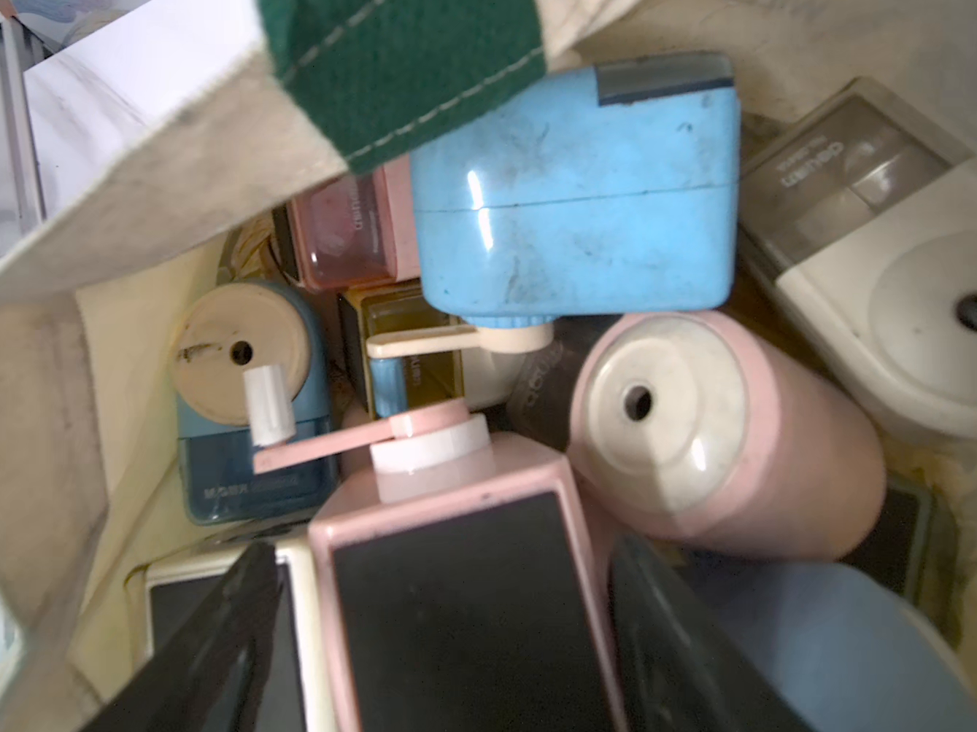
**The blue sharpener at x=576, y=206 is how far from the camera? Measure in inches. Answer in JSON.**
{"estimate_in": 4.8}

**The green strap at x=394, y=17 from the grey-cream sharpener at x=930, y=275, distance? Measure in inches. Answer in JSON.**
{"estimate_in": 4.7}

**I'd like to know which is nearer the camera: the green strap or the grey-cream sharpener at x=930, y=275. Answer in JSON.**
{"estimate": "green strap"}

